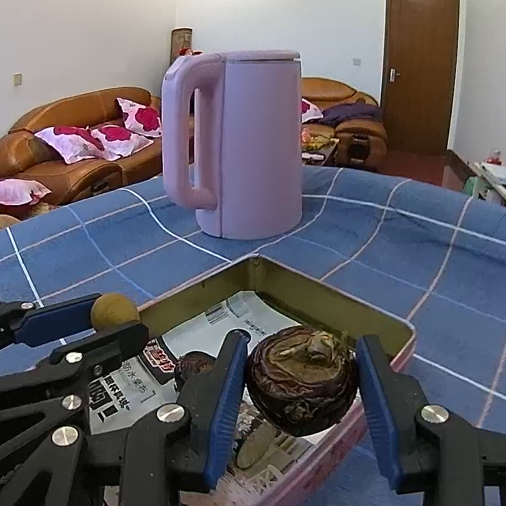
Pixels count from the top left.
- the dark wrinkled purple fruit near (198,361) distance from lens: 20.8 centimetres
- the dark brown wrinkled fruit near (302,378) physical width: 3.4 centimetres
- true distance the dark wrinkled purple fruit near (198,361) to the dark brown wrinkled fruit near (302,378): 12.5 centimetres
